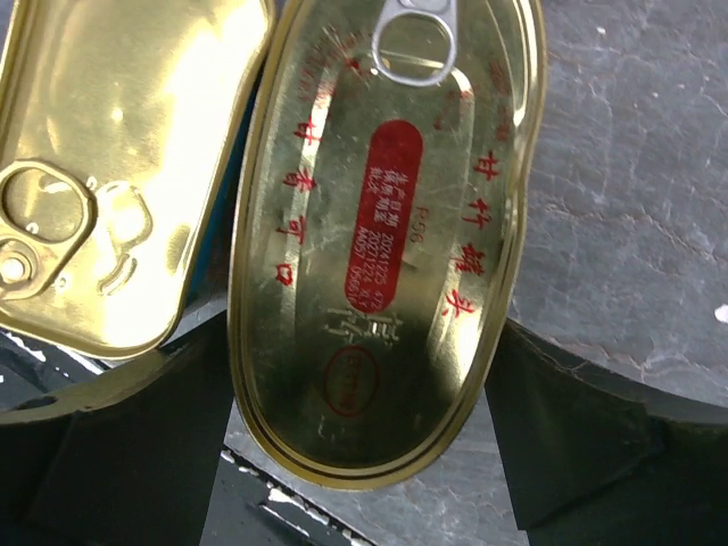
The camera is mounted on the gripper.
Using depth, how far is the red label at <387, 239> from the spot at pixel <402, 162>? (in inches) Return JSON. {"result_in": 0.8}
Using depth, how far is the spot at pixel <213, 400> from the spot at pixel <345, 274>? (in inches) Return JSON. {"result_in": 2.0}
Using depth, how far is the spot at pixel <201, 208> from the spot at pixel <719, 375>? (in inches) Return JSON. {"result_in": 7.6}
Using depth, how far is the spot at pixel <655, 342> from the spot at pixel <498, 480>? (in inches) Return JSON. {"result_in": 3.1}
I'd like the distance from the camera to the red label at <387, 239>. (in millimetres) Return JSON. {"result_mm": 117}
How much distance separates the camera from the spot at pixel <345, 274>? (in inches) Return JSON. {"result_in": 4.6}
